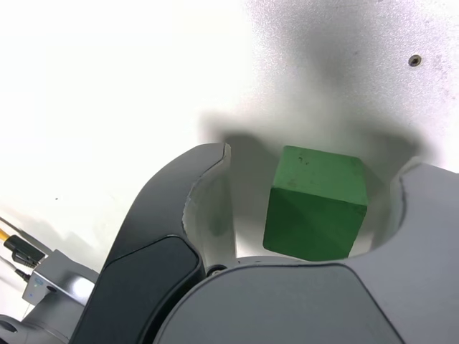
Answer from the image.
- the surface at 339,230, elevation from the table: 40 mm.
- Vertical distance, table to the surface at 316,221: 41 mm.
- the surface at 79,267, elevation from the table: 0 mm.
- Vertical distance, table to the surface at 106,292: 110 mm.
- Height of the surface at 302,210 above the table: 40 mm.
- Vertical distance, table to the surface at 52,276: 23 mm.
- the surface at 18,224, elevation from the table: 0 mm.
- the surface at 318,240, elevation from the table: 41 mm.
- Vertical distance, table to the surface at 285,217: 41 mm.
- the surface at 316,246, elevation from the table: 42 mm.
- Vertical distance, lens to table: 138 mm.
